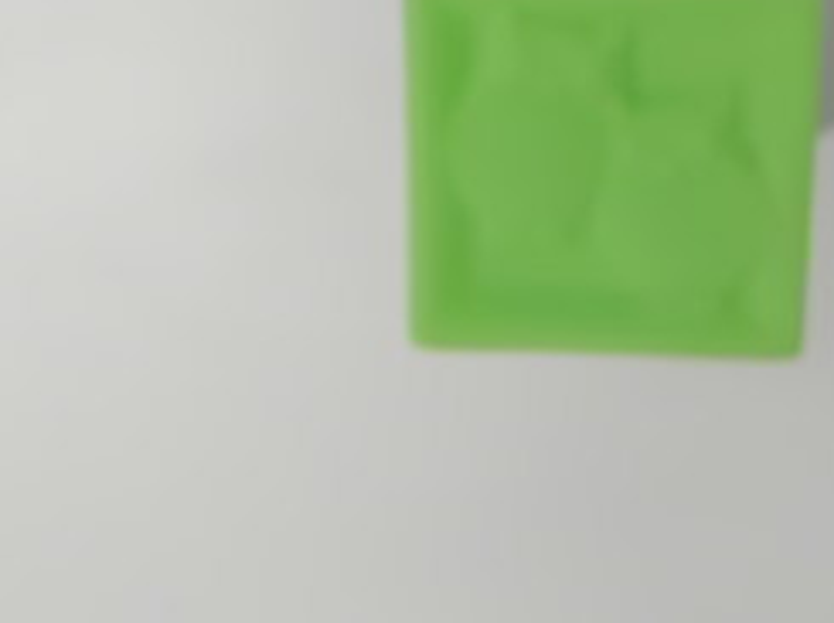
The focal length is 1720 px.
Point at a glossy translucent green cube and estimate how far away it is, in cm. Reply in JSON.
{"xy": [611, 59], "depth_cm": 22.4}
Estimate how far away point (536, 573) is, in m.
0.359
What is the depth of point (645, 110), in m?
0.226
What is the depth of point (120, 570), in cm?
35.9
